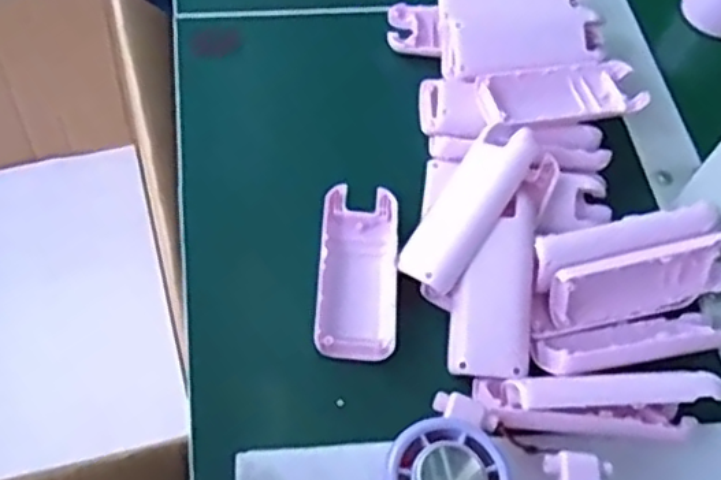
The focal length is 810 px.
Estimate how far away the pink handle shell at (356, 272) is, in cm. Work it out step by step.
Edges: (378, 188), (365, 362)
True span ≈ 10.0 cm
Span in pixels = √((378 − 365)² + (362 − 188)²) = 174 px
Depth = focal length × true span / span in pixels = 810 × 10.0 / 174 = 46.6 cm
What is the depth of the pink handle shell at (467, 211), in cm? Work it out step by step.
Edges: (527, 128), (422, 288)
True span ≈ 10.7 cm
Span in pixels = √((527 − 422)² + (288 − 128)²) = 191 px
Depth = focal length × true span / span in pixels = 810 × 10.7 / 191 = 45.4 cm
